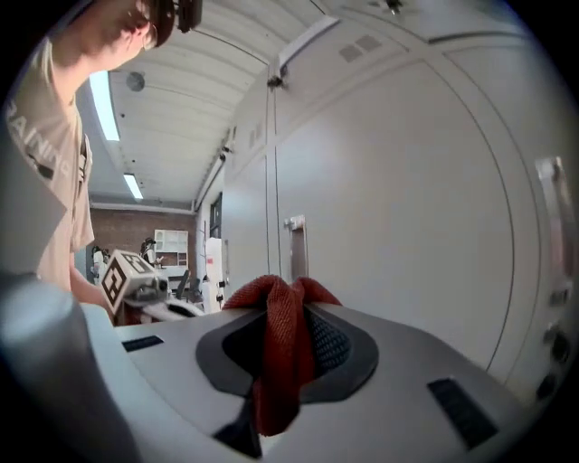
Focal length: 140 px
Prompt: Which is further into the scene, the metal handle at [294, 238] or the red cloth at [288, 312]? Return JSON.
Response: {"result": "metal handle"}

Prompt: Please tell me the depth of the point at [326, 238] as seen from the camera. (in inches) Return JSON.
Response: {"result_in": 6.1}

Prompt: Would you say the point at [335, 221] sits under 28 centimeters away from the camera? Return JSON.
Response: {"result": true}

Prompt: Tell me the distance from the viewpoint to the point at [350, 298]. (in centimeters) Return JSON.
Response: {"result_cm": 12.8}

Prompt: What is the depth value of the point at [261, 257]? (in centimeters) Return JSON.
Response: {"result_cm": 25.1}

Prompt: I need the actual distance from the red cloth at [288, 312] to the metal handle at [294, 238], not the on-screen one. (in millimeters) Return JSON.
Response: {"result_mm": 119}

